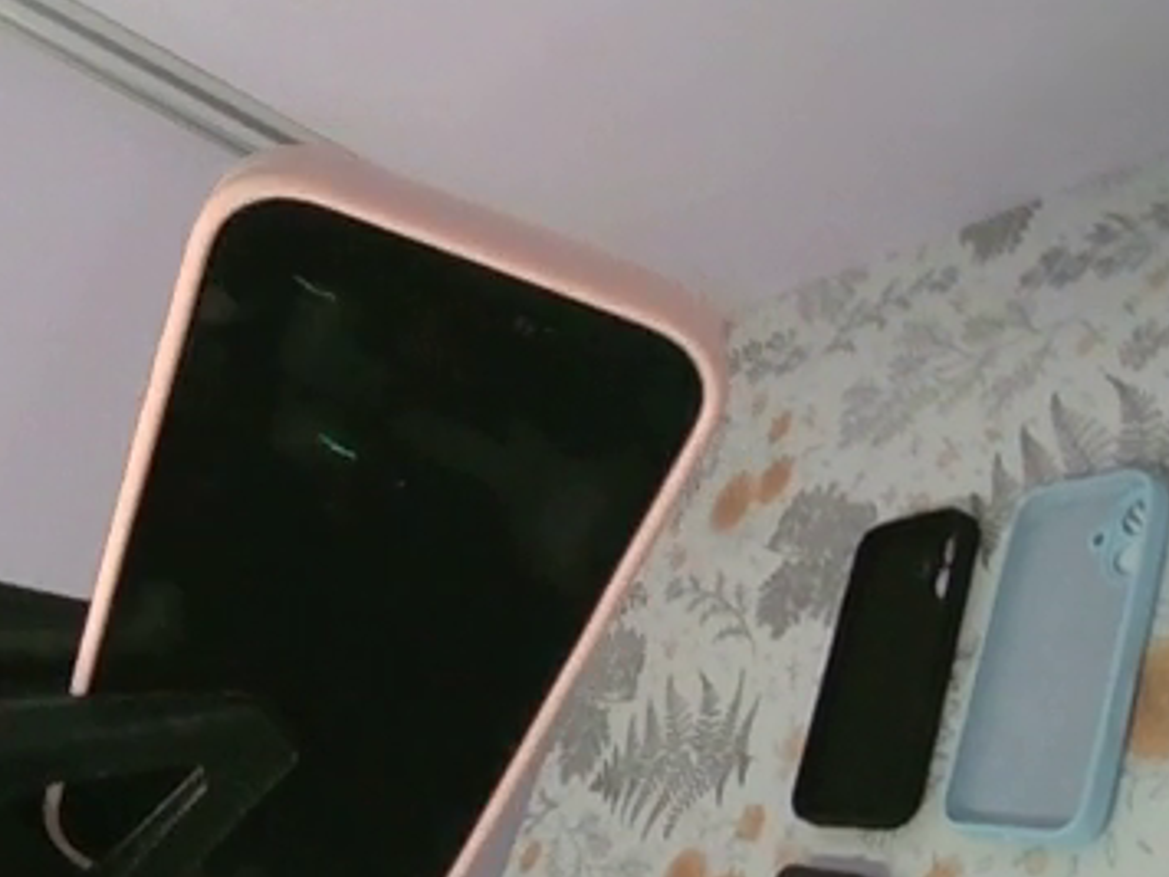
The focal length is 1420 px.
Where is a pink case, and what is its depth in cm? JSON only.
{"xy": [323, 175], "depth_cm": 18.1}
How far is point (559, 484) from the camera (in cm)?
20.0
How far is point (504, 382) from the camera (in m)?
0.19
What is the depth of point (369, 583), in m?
0.22
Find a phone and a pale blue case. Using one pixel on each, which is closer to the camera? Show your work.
Phone: at (911, 569), depth ≈ 66.5 cm
Pale blue case: at (1085, 537), depth ≈ 57.7 cm
Comparison: 57.7 < 66.5
Closer: pale blue case
